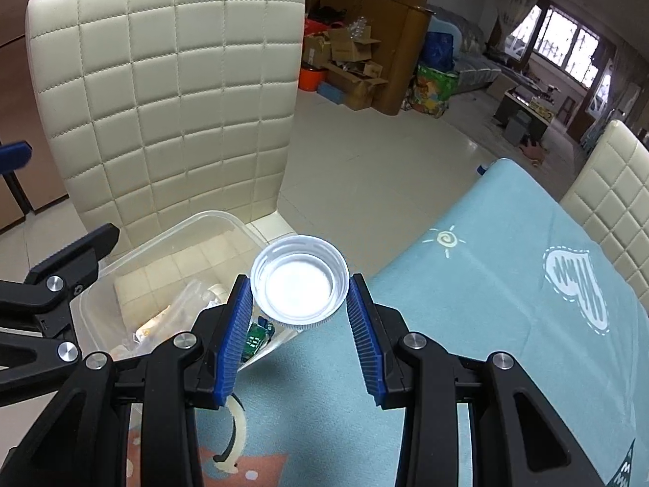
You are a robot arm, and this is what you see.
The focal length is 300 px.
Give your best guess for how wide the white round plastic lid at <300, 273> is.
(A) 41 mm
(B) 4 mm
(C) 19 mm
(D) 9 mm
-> A
